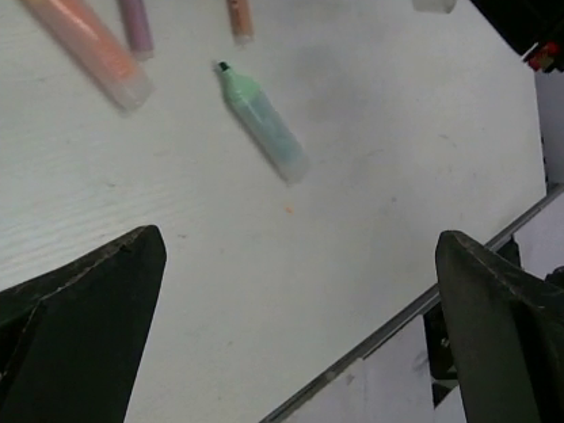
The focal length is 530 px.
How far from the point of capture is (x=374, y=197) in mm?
471

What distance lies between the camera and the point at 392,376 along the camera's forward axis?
50.3 centimetres

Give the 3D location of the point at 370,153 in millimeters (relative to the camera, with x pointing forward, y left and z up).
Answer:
(462, -78, 51)

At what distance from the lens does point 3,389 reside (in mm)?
82

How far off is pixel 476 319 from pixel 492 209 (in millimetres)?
550

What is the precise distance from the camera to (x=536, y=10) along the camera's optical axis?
289 millimetres

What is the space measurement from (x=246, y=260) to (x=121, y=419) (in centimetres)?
25.4

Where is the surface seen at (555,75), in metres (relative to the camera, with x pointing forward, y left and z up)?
(0.705, -0.380, 0.189)

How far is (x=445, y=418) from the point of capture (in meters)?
0.57

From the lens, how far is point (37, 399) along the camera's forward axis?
0.298 feet

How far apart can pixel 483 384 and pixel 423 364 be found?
1.500ft

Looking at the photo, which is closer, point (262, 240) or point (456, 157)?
point (262, 240)

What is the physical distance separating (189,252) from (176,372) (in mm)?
77

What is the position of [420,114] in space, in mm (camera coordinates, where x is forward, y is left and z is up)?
(509, -136, 95)

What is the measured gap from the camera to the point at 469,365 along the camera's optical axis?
11.7cm

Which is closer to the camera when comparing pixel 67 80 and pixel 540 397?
pixel 540 397

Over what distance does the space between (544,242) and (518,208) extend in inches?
3.36

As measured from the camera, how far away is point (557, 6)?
0.28 metres

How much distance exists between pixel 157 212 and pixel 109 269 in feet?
0.72

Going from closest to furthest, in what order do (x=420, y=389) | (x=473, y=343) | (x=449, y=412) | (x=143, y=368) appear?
(x=473, y=343) → (x=143, y=368) → (x=420, y=389) → (x=449, y=412)

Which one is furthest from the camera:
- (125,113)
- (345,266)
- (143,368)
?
(345,266)

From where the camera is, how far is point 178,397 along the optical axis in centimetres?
35.5

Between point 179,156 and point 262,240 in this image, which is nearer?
point 179,156
